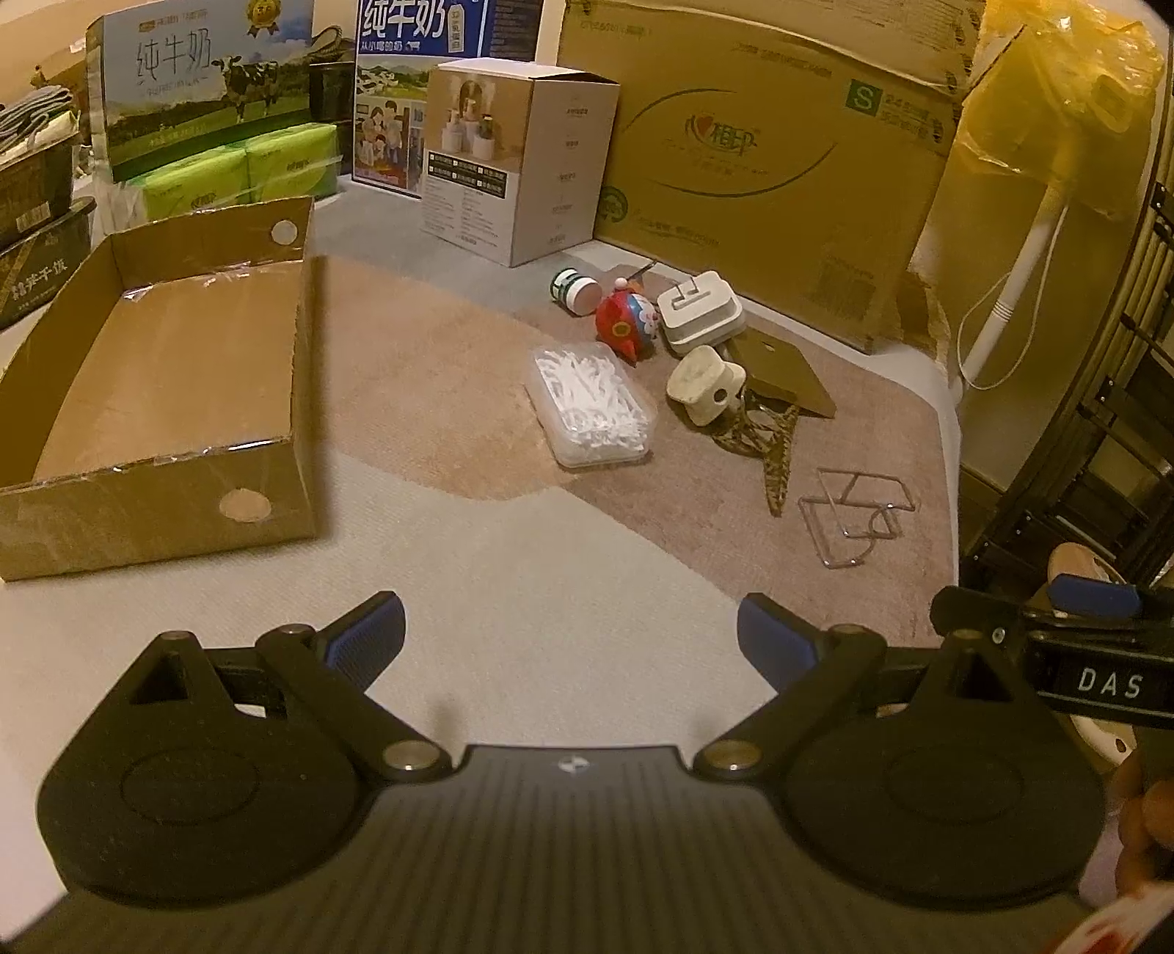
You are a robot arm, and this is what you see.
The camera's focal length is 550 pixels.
Input: Assuming the axes x right, y down, z forward, what is the location of the red Doraemon toy in inches relative to the camera?
Output: [1.5, -4.1, 14.7]
